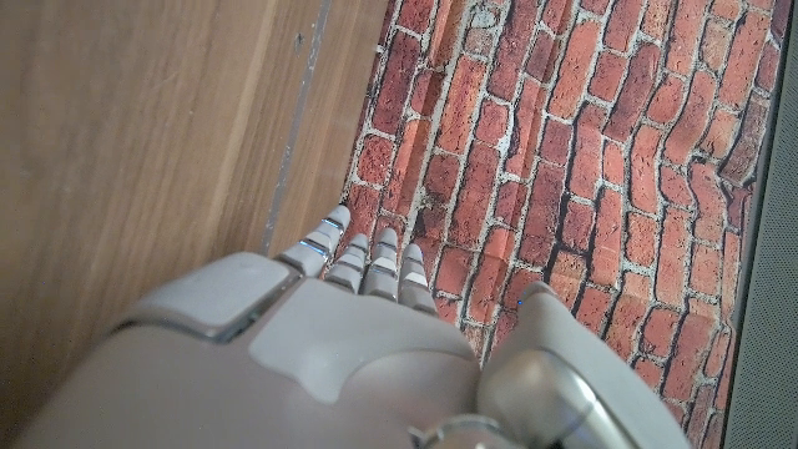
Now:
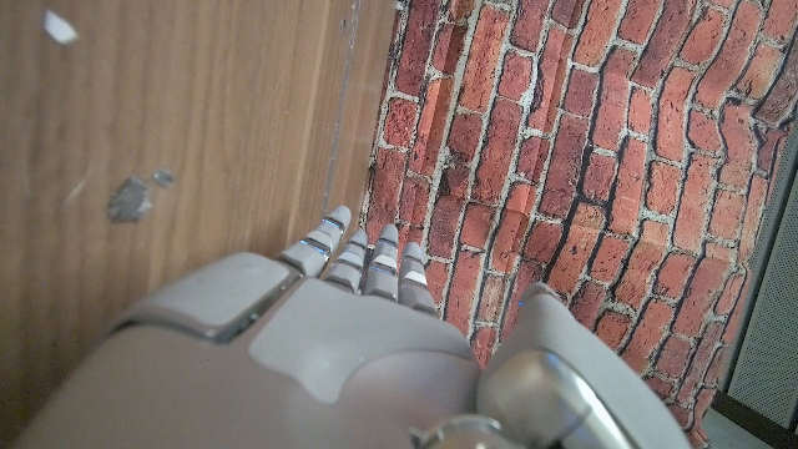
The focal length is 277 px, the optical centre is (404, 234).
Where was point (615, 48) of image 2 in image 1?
[586, 103]
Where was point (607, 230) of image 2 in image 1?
[589, 280]
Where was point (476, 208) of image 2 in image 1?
[453, 252]
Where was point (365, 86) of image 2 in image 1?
[335, 118]
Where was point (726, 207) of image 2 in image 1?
[704, 262]
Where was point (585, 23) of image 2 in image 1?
[557, 78]
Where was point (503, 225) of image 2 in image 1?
[481, 271]
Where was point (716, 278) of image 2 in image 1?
[702, 337]
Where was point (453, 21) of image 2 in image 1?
[432, 68]
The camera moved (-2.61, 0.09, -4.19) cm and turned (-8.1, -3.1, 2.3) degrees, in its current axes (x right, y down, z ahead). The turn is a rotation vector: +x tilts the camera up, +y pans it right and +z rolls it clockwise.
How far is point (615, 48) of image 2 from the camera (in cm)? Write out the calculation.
Match in image 1: (586, 103)
Lens distortion: small, but non-square pixels can throw off triangulation
Depth by eye ≈ 54.6 cm
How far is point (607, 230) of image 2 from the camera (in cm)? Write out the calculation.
Match in image 1: (589, 280)
Lens distortion: small
Without the rotation = (589, 280) rotated by (8.1, 3.1, -2.3) degrees = (610, 234)
Parallax in y = 234 − 230 = 4 px, too small to triangulate
Depth by eye ≈ 55.6 cm
